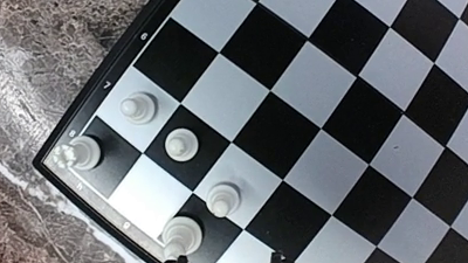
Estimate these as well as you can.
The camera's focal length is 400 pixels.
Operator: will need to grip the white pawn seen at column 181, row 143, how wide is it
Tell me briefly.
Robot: About 0.016m across.
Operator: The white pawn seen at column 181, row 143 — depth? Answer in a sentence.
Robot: That's 0.187m.
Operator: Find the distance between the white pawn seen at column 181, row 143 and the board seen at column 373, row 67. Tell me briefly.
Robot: Roughly 0.103m in a straight line.
